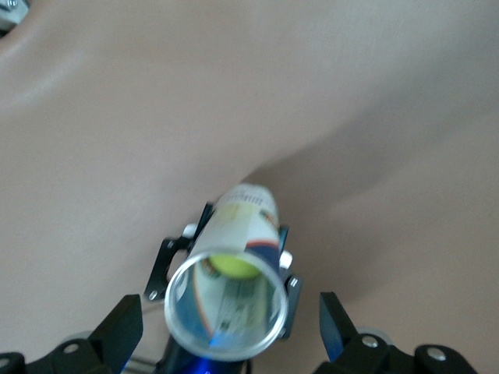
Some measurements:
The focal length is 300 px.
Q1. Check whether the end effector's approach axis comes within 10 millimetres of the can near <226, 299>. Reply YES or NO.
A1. NO.

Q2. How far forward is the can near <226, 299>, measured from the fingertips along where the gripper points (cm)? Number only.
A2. 4.4

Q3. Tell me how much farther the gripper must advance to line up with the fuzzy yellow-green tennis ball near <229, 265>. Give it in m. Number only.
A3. 0.053

